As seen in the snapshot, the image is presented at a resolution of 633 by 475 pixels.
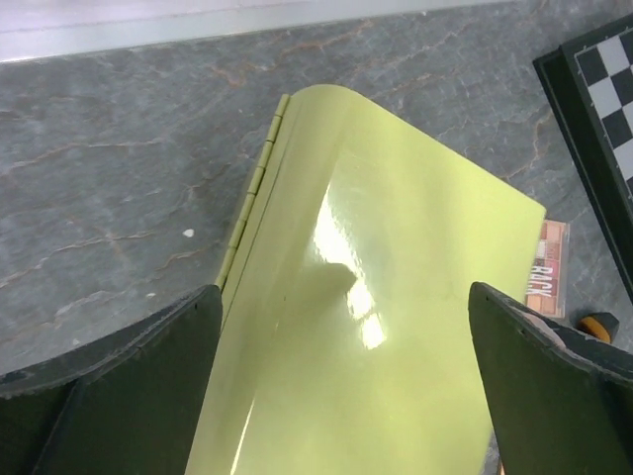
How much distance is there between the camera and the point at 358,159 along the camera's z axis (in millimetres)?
176

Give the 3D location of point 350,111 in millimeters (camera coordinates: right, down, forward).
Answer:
(14, -52, 175)

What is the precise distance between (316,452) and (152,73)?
1.008ft

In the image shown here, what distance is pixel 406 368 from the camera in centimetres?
18.2

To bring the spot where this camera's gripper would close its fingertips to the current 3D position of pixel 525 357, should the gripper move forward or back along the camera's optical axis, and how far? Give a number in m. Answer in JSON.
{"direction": "back", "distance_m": 0.051}

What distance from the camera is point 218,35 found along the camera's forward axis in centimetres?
36.6

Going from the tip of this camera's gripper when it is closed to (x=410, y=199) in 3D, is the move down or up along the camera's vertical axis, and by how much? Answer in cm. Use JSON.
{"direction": "up", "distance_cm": 3.6}

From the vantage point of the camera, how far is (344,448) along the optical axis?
0.17 m

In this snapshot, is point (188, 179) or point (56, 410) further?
point (188, 179)

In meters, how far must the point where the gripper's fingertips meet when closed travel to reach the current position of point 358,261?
0.03

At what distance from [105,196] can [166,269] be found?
0.232 ft

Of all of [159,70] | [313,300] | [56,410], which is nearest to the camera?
[56,410]

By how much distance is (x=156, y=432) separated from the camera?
99mm

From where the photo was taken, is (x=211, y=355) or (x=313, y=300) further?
(x=313, y=300)

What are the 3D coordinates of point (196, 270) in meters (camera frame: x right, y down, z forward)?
(-0.095, 0.026, 0.348)

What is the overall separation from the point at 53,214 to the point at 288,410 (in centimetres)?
25.5

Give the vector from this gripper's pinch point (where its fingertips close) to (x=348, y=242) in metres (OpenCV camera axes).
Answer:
(0.004, -0.017, 0.025)

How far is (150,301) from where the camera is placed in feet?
1.11

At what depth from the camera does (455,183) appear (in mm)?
194

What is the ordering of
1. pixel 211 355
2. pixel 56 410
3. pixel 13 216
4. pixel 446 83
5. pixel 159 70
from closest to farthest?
pixel 56 410
pixel 211 355
pixel 13 216
pixel 159 70
pixel 446 83

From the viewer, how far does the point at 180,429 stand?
11.3 cm

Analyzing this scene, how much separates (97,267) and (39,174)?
78 millimetres

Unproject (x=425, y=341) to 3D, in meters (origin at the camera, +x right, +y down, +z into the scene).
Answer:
(0.049, 0.046, 0.186)

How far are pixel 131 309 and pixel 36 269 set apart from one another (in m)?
0.07

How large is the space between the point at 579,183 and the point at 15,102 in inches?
20.83

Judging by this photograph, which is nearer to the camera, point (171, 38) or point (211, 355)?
point (211, 355)

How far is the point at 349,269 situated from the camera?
172 mm
